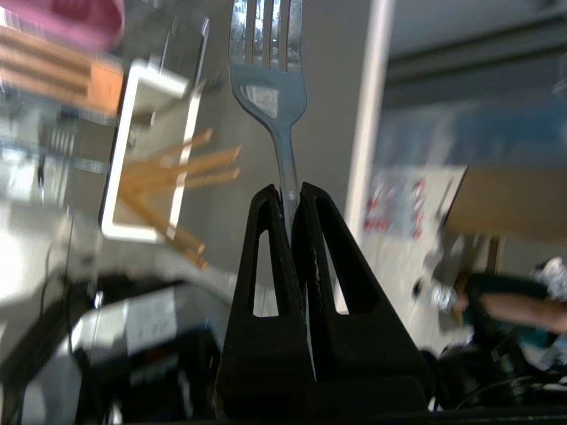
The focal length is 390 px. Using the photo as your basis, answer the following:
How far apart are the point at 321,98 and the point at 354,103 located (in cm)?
2.9

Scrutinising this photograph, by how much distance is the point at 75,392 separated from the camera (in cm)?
69.2

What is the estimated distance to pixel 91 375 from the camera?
27.97 inches

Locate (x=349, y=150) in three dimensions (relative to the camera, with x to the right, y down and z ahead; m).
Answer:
(0.039, -0.037, 0.234)

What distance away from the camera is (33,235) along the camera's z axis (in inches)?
34.08

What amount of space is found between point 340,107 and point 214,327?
0.754 m

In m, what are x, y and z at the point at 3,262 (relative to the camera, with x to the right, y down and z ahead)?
(-0.639, 0.115, 0.835)

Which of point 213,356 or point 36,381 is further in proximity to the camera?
point 213,356

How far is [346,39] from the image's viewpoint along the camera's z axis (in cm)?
24.8

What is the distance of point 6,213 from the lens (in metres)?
0.836

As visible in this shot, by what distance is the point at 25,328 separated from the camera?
35.04 inches

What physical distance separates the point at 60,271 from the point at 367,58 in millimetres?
923

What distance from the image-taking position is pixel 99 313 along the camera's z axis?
2.285ft

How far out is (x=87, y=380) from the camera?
708 mm

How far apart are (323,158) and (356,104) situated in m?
0.038
